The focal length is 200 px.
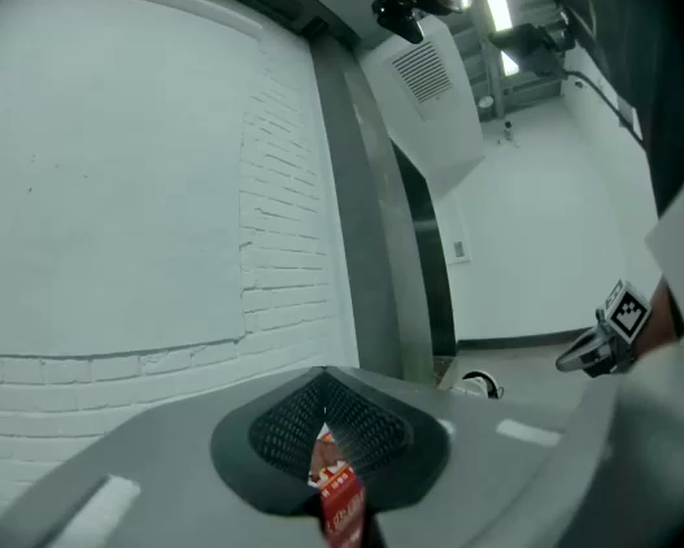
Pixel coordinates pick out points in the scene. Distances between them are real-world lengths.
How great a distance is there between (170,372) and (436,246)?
10.818 ft

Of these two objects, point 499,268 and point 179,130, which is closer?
point 179,130

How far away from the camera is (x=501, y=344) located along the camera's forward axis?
255.7cm

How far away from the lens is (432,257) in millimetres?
2841

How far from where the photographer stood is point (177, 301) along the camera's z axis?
0.34 meters

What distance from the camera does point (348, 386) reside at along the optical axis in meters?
0.08

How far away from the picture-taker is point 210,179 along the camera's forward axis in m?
0.43

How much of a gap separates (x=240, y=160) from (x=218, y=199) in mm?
164

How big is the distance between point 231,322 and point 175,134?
0.53 metres

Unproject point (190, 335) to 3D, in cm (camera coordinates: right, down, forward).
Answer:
(-33.6, 13.7, 35.5)

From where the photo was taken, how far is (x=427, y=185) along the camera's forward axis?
10.266 feet

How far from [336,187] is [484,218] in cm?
296.4

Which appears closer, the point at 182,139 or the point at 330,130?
the point at 182,139

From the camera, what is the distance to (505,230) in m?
2.53

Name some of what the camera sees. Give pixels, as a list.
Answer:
- red box (340,503)

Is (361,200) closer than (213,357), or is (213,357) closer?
(213,357)

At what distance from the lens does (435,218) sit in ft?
9.97

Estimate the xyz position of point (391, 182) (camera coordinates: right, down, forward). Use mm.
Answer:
(247, -453, 910)
